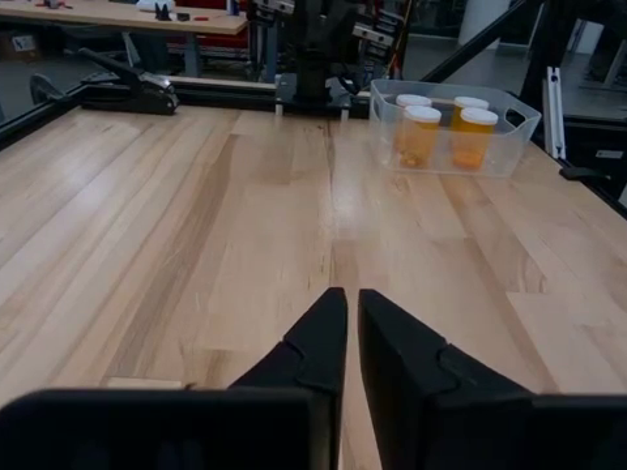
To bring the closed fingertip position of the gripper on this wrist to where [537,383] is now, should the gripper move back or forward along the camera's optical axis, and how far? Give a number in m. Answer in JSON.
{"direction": "forward", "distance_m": 0.162}

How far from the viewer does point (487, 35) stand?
0.706 meters

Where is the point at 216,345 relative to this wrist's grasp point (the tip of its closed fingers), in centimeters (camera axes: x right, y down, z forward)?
(-7.6, 5.3, 17.1)

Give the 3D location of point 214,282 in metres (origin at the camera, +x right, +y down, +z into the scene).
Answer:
(-0.078, 0.038, 0.334)

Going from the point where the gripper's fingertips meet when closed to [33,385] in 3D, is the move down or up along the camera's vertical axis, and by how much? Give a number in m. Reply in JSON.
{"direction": "down", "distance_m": 0.067}

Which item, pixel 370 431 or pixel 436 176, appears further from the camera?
pixel 436 176

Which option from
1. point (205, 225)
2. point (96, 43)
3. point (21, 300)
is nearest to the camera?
point (21, 300)

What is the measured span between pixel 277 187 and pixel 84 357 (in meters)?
0.280

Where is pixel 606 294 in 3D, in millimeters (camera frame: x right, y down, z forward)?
(255, 52, 360)

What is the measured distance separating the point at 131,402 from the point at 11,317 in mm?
318

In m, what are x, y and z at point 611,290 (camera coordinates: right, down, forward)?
(0.264, 0.049, 0.366)

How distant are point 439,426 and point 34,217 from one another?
43.9 cm

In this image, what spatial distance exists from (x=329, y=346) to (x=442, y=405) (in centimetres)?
2.2

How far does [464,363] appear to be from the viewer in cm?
6.6

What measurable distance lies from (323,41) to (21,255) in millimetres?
397

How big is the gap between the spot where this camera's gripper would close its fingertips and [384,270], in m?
0.261

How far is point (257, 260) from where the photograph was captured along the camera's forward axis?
0.364 meters

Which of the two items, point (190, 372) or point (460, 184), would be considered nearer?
point (190, 372)

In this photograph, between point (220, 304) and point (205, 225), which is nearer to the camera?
point (220, 304)

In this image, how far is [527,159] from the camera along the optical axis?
63.6 cm

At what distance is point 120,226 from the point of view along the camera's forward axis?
393 mm

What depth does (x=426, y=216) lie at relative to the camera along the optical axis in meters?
0.456

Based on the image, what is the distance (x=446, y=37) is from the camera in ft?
14.147

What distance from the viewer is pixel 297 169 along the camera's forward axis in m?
0.538

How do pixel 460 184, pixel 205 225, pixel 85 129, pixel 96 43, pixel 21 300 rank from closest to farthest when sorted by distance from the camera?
pixel 21 300 < pixel 205 225 < pixel 460 184 < pixel 85 129 < pixel 96 43

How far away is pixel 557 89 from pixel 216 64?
2854 millimetres

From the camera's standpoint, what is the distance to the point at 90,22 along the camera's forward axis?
2012mm
